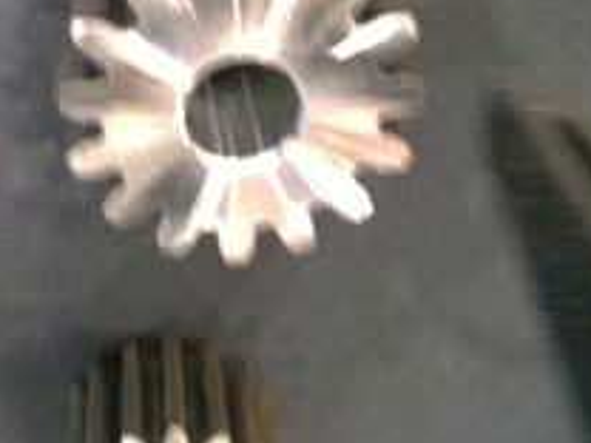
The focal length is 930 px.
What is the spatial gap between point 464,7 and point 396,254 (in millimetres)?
50

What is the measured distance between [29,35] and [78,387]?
76 mm

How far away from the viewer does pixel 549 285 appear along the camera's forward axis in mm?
105

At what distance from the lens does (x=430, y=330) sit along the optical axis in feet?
0.638

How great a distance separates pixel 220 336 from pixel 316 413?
3.1 centimetres

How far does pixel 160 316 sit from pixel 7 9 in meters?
0.069

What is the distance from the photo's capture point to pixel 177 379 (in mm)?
176

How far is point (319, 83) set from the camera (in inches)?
4.89

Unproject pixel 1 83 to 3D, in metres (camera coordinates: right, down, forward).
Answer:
(-0.050, -0.023, 0.149)

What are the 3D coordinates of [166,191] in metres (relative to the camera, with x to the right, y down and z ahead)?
(-0.019, -0.004, 0.129)

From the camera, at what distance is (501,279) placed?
0.189 meters

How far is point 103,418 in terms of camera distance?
17.3 cm

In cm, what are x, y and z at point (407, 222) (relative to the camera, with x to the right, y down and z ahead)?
(2.0, 0.0, 17.8)

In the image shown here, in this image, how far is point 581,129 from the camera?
11.6 centimetres

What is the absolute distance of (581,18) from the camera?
0.158 metres

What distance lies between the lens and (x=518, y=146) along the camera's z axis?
11.3 cm
